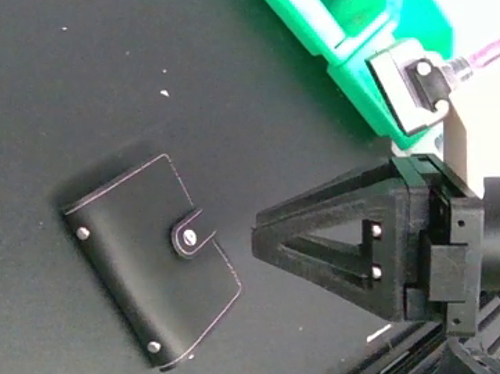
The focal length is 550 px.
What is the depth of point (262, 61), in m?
0.468
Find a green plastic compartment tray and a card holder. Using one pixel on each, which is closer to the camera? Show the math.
Green plastic compartment tray: pixel (378, 4), depth ~ 50.1 cm
Card holder: pixel (147, 240), depth ~ 30.9 cm
Compare the depths: 30.9 < 50.1
Closer: card holder
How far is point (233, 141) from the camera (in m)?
0.410
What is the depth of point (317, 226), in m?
0.267
